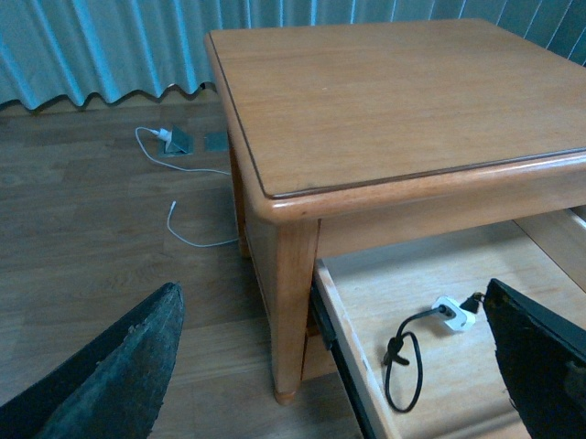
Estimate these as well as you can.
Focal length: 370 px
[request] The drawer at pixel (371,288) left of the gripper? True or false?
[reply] False.
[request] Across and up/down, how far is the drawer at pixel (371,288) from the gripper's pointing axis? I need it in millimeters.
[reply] right by 90, down by 228
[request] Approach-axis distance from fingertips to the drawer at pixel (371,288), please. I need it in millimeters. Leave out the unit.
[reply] 278
